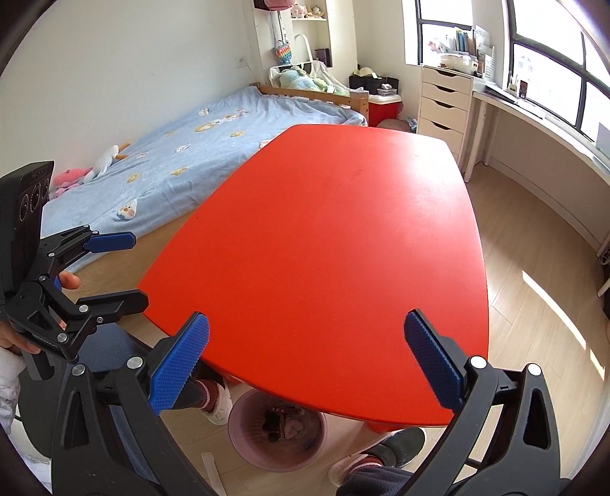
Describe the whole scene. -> A bare red table stands in a bright bedroom with a pale wood floor, with black gripper fingers with blue pads in front of it. A bed with light blue patterned bedding and soft toys is on the left, and a white drawer unit and a long desk sit by the windows on the right. Below the table edge are a pinkish bin and people's feet.
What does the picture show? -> A gripper's view of an empty red table in a bedroom, with a bed on one side and a desk by the windows on the other.
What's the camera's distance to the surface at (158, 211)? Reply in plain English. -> That's 632mm.
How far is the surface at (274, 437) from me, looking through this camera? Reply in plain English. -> The surface at (274, 437) sits about 485mm away.
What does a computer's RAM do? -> Temporarily holds data in use
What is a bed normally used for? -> Sleeping and resting
